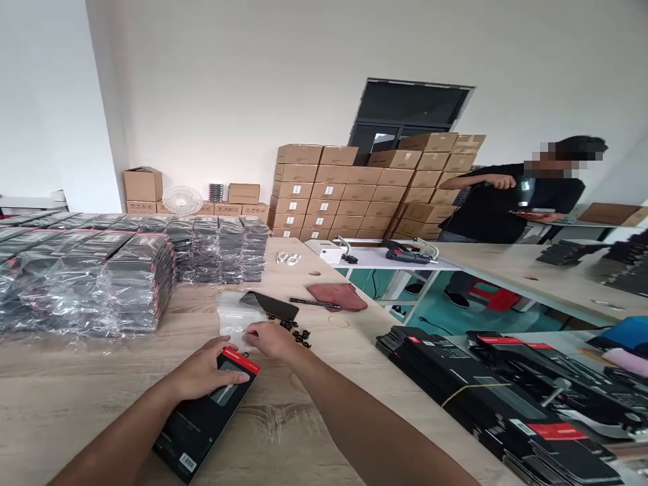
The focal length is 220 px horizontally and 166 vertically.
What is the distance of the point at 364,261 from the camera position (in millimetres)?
1263

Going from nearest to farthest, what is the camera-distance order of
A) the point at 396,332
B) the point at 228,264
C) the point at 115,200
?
the point at 396,332 → the point at 228,264 → the point at 115,200

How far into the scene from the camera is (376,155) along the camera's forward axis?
3.041m

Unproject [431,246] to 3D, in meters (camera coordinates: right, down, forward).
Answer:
(0.540, 0.026, 1.551)

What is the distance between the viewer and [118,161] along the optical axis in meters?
1.465

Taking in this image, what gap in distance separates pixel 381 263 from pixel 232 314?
91.8 centimetres

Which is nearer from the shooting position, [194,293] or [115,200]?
[194,293]

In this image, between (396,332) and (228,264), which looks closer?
(396,332)

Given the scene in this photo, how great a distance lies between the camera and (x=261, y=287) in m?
0.701

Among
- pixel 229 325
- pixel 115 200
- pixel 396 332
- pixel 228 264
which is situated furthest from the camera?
pixel 115 200

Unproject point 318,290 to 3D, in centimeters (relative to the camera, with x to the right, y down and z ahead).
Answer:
(-2.3, 21.1, 77.8)

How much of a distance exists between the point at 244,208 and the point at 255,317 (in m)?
2.054

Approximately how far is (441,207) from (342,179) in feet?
3.778

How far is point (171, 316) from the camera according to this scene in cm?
47.1

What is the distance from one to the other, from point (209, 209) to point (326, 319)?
1992 millimetres

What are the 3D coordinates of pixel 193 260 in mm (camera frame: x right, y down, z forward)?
(-386, 76, 584)

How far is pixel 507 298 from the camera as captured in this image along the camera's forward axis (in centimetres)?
278.3

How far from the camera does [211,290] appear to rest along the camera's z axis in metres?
0.624

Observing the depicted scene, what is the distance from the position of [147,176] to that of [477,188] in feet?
8.741

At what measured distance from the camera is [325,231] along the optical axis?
9.389ft

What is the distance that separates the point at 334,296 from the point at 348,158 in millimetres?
2178

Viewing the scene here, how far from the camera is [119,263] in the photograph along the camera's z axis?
0.930ft
